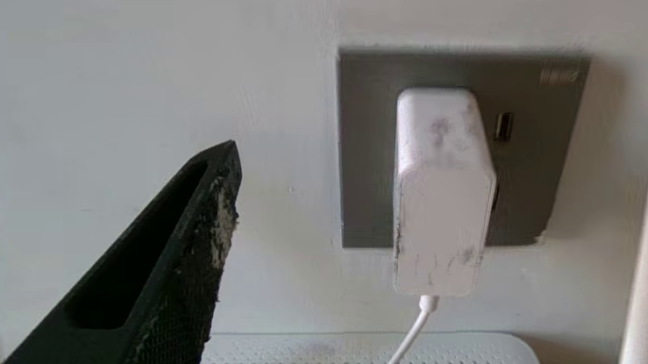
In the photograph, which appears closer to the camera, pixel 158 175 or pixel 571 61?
pixel 571 61

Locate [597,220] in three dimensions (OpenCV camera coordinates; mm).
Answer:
(120, 17, 237)

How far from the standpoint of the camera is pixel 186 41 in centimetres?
20.0

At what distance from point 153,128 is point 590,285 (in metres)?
0.21

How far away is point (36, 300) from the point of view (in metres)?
0.28

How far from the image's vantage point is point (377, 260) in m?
0.26

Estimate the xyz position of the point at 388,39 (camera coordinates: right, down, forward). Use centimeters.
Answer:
(2.2, -4.9, 19.4)

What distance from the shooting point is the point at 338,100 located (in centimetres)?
20.3

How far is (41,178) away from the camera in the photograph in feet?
0.78

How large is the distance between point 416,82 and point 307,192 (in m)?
0.07

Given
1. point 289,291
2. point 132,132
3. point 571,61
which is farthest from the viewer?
point 289,291

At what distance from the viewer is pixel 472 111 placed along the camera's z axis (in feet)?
0.61

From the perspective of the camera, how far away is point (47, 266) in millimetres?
268

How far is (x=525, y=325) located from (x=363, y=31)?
0.17 metres

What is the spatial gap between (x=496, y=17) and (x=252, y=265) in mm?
150

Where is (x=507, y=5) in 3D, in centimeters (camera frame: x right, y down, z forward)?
(6.1, -5.9, 18.6)

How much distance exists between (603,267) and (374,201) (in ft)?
0.39

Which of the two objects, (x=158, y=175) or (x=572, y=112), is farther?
(x=158, y=175)

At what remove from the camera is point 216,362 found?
0.950 ft

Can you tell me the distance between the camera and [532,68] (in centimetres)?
18.9

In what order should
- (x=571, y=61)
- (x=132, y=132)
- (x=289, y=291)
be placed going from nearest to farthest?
(x=571, y=61)
(x=132, y=132)
(x=289, y=291)

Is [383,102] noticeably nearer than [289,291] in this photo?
Yes

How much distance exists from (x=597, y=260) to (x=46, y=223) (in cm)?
24.2
